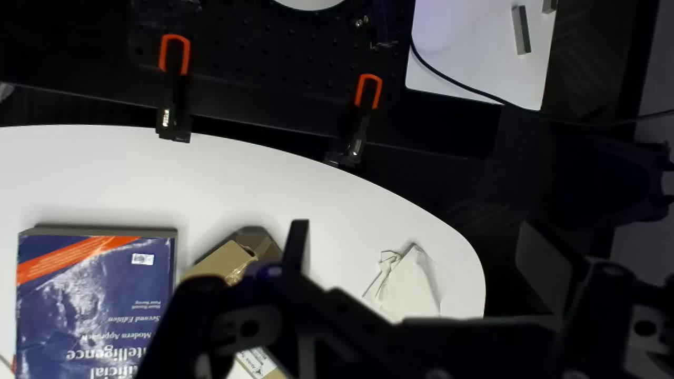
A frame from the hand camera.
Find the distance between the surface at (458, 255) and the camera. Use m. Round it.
0.69
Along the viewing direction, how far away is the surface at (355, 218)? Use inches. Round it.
25
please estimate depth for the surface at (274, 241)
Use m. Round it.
0.60
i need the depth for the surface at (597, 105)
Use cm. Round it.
165
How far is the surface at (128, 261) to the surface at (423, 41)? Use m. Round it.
0.53
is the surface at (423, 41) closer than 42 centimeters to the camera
Nope
